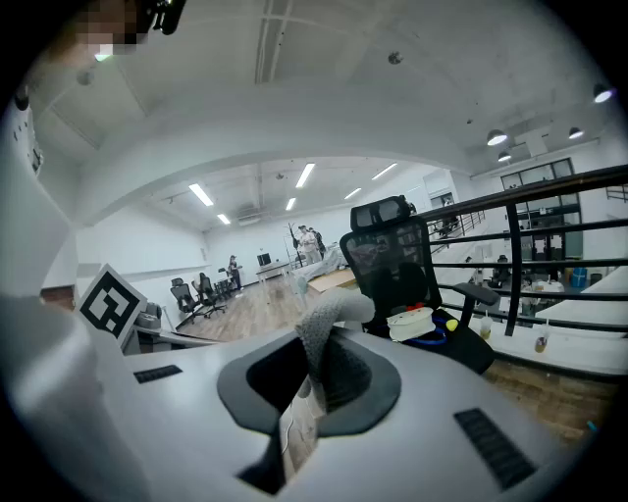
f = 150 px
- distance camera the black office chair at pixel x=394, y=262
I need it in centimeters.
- Approximately 76.4 cm.
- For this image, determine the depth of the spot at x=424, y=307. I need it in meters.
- Roughly 0.689 m from the viewpoint.
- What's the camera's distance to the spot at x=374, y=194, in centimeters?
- The spot at x=374, y=194 sits about 501.8 cm away.
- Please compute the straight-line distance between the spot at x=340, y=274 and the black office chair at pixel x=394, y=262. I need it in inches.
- approx 14.9 in
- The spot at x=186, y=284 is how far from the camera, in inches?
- It's 114.9 in away.
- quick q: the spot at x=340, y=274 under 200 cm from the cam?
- yes
